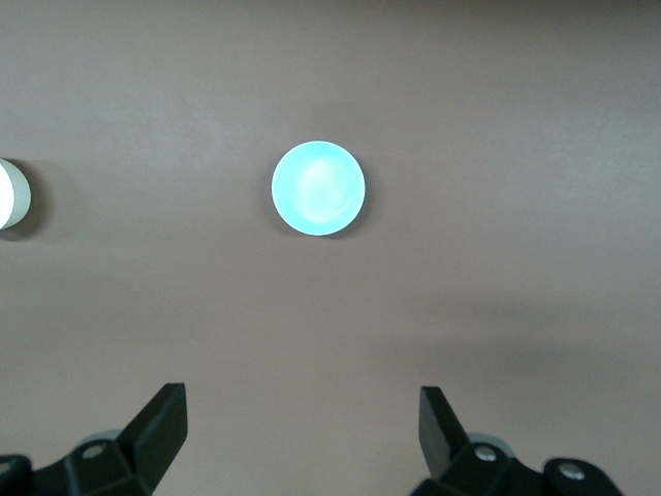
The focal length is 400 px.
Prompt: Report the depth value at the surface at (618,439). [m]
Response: Looks like 0.577m.

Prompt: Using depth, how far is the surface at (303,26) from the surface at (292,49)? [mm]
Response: Close to 32mm.

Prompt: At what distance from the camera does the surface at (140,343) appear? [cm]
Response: Around 59.0cm.

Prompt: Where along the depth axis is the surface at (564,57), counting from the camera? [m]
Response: The depth is 0.520m.

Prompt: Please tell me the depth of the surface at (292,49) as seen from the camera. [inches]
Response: I'd estimate 21.0in.

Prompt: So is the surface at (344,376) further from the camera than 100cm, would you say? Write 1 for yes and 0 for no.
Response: 0

